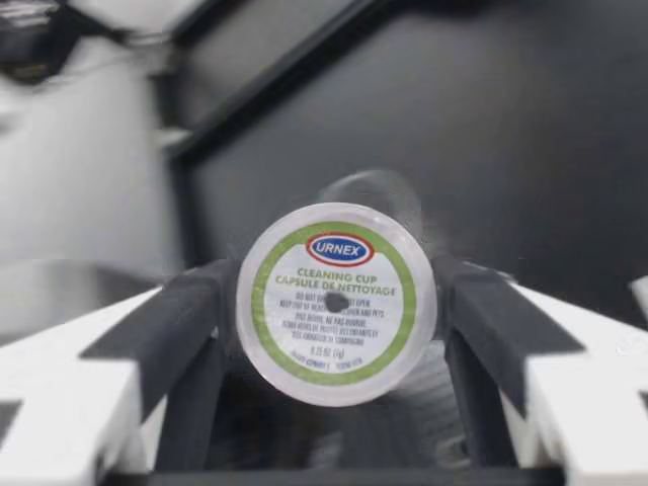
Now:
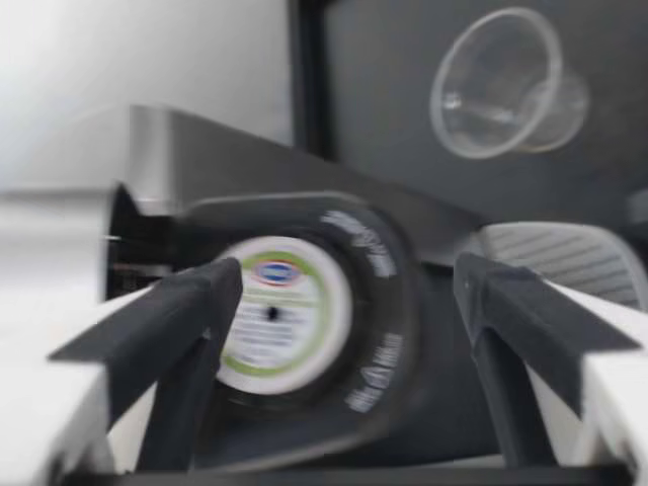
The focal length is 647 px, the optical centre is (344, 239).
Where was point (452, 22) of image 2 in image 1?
[330, 176]
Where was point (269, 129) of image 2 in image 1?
[163, 275]
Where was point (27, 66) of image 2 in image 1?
out of view
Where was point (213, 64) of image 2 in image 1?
[105, 216]
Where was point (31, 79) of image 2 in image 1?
out of view
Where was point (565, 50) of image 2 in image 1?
[427, 197]
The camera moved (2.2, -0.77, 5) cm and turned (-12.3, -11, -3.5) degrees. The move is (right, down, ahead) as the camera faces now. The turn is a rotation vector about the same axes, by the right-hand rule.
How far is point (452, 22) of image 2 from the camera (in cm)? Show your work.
Match in image 1: (330, 176)
Lens distortion: small
Without the rotation = (330, 176) rotated by (12.3, 11, 3.5) degrees = (467, 31)
Shift in x = 467 − 452 = 15 px
Pixels from centre = 467 − 344 = 123 px
Depth = (focal length × move right − pixels from centre × move ahead) ÷ shift = (647 × 2.2 − 123 × 5) ÷ 15 = (1423.4 − 615) ÷ 15 = 808.4 ÷ 15 = 53.9 cm
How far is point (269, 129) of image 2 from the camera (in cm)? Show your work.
Match in image 1: (163, 275)
Lens distortion: small
Without the rotation = (163, 275) rotated by (12.3, 11, 3.5) degrees = (293, 129)
Shift in x = 293 − 269 = 24 px
Pixels from centre = 293 − 344 = -51 px
Depth = (focal length × move right − pixels from centre × move ahead) ÷ shift = (647 × 2.2 − (-51) × 5) ÷ 24 = (1423.4 − (-255)) ÷ 24 = 1678.4 ÷ 24 = 69.9 cm
